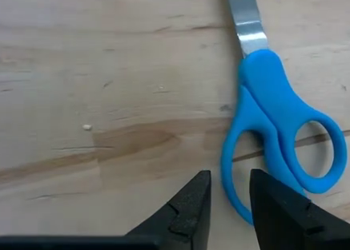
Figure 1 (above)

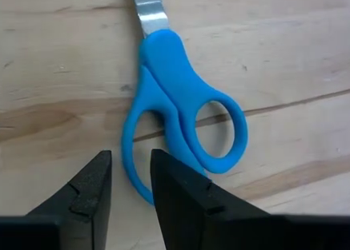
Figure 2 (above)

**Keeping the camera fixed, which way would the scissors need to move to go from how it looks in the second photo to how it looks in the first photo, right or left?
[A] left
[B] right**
B

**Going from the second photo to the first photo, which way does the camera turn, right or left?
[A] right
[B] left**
B

